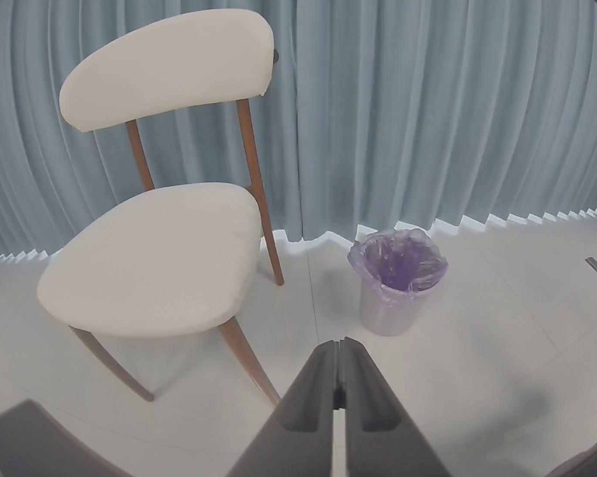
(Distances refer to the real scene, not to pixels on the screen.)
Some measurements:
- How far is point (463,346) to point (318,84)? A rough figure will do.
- 37 in
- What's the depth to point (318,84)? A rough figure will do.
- 24 in
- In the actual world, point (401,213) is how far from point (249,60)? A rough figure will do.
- 36 in
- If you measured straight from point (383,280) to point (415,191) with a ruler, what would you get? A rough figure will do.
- 20 in
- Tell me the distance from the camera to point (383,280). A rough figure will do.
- 24 in
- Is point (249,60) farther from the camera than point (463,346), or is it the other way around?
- point (463,346)
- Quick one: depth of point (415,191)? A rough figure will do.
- 35 in
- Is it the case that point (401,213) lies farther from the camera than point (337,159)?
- yes
